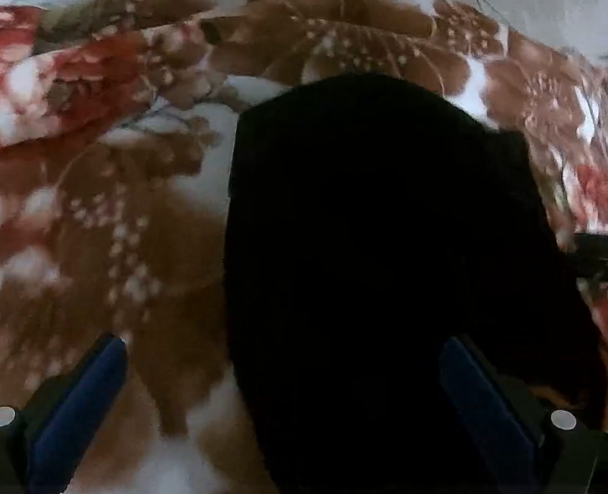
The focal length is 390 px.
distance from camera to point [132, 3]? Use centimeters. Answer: 19.1 cm
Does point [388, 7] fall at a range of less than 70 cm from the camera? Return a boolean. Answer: true
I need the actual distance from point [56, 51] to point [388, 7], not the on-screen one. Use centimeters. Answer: 24.3 cm
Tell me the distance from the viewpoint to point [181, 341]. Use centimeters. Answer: 16.6 cm
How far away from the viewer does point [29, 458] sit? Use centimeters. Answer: 5.5 cm
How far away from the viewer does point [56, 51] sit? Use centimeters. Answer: 16.9 cm
